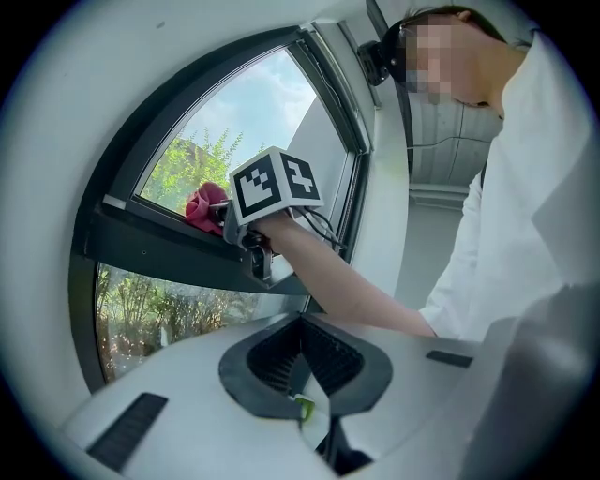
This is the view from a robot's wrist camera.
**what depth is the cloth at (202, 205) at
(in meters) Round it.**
About 0.20m.

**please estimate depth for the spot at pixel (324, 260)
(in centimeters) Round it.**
About 16cm.

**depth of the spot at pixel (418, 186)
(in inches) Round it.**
About 58in.

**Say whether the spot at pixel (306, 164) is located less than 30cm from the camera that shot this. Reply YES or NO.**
YES.

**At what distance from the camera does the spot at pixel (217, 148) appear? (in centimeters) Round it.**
About 26cm.

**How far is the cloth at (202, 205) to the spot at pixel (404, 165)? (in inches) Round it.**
About 36in.

